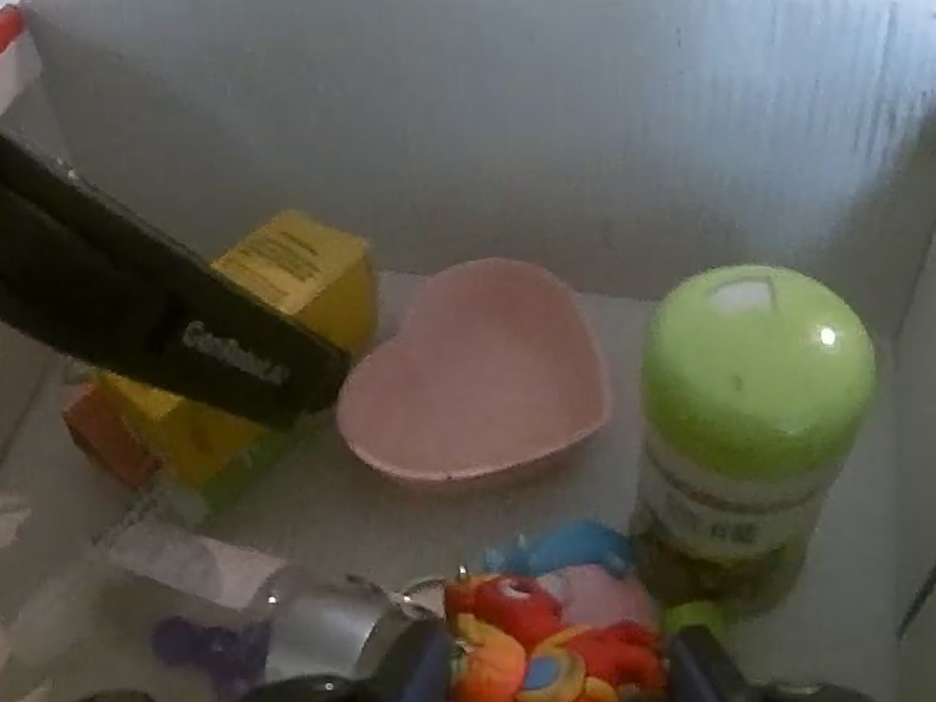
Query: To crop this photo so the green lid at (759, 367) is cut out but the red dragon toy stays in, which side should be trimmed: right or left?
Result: right
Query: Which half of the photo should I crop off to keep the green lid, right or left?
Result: left
